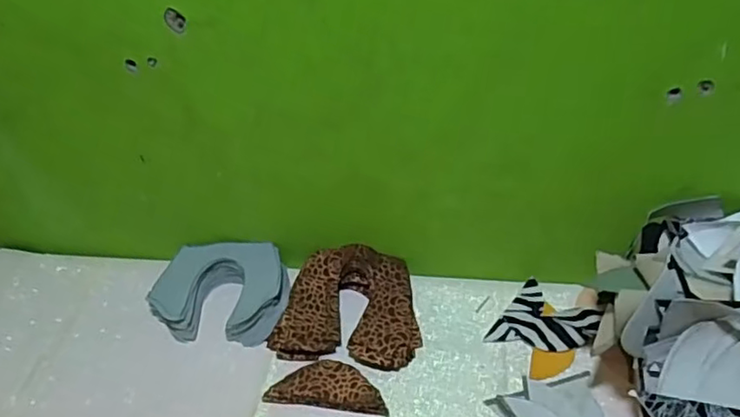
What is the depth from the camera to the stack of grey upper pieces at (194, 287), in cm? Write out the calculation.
Opposite edges: (145, 297), (288, 297)
Real size across the view ≈ 17.4 cm
Apparent size = 288 − 145 = 143 px
Focal length ≈ 610 px
Distance = focal length × real size ÷ apparent size = 610 × 17.4 ÷ 143 = 74.2 cm
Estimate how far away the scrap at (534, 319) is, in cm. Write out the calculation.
Opposite edges: (508, 305), (592, 341)
Real size across the view ≈ 10.2 cm
Apparent size = √((592 − 508)² + (341 − 305)²) = 91 px
Distance = focal length × real size ÷ apparent size = 610 × 10.2 ÷ 91 = 68.4 cm
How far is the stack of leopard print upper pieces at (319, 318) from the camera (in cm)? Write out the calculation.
Opposite edges: (267, 340), (422, 340)
Real size across the view ≈ 18.1 cm
Apparent size = 422 − 267 = 155 px
Distance = focal length × real size ÷ apparent size = 610 × 18.1 ÷ 155 = 71.2 cm
